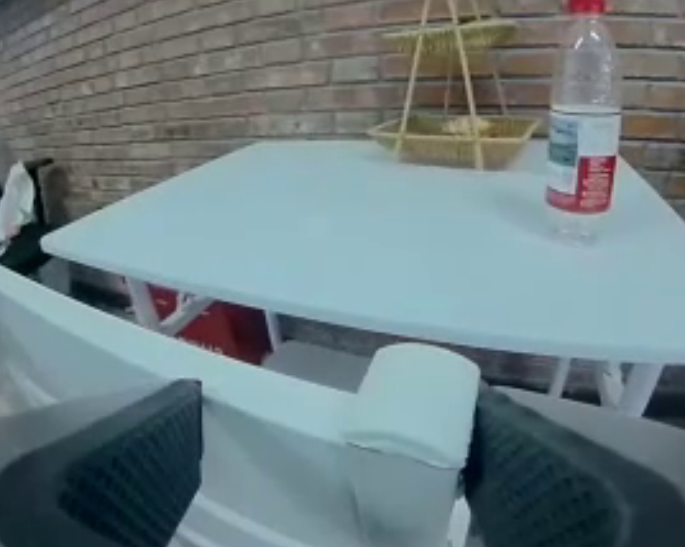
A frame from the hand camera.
<question>How far does the spot at pixel x=609, y=175 sit from the desk @ x=405, y=236, in cm?</question>
<answer>20.1cm</answer>
<question>Find the real distance, not the image one, between the spot at pixel x=456, y=65 and the spot at pixel x=614, y=131. (in cm)</question>
<answer>49.7cm</answer>
<question>Estimate how far from the lens the spot at pixel x=295, y=228 is. (in cm)</question>
<answer>43.3cm</answer>
<question>Judging from the image, how far is the spot at pixel x=555, y=111 from the spot at pixel x=384, y=228, in cm?</question>
<answer>20.5cm</answer>
<question>Compute the depth of the desk @ x=405, y=236 in camera coordinates. (in cm)</question>
<answer>39.0cm</answer>
<question>What is the direct line distance between the spot at pixel x=295, y=228 and the spot at pixel x=333, y=95, in cm?</question>
<answer>51.1cm</answer>
<question>At what distance from the camera does the spot at pixel x=614, y=131 appear, in cm?</question>
<answer>28.1cm</answer>
